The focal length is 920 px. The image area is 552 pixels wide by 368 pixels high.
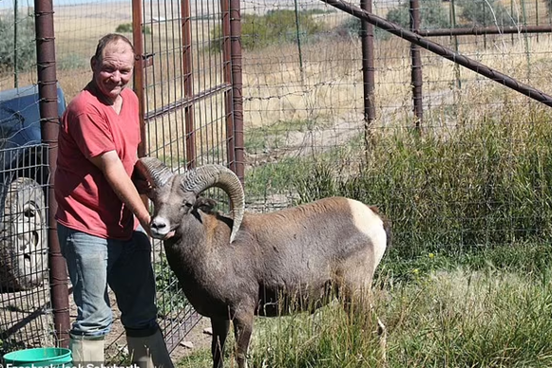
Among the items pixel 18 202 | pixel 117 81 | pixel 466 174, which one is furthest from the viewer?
pixel 466 174

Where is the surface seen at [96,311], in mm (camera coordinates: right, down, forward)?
(-1049, 746, 5365)

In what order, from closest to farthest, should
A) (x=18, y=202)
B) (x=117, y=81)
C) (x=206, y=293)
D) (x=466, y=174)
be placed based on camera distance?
(x=117, y=81)
(x=206, y=293)
(x=18, y=202)
(x=466, y=174)

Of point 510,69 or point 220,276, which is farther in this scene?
point 510,69

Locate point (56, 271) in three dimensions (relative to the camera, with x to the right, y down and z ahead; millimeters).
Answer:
(-1475, 591, 6174)

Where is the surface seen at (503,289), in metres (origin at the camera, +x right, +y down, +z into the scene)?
(1.65, 0.77, 6.69)

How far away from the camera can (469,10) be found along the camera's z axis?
3270 centimetres

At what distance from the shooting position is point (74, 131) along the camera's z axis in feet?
17.0

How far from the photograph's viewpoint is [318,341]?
569 cm

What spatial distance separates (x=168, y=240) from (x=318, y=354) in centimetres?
130

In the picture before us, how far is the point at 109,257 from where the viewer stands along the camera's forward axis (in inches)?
214

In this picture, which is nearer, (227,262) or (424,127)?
(227,262)

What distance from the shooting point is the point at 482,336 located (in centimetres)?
605

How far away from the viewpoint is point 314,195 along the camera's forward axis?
9.49 meters

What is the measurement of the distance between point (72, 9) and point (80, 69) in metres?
29.5

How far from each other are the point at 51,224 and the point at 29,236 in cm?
173

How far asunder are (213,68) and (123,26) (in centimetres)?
4401

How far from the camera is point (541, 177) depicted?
892 cm

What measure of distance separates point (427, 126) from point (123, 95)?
468 centimetres

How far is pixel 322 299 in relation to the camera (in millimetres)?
6694

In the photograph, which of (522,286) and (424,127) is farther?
(424,127)

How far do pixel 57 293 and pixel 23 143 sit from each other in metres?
2.59

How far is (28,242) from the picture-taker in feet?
25.7
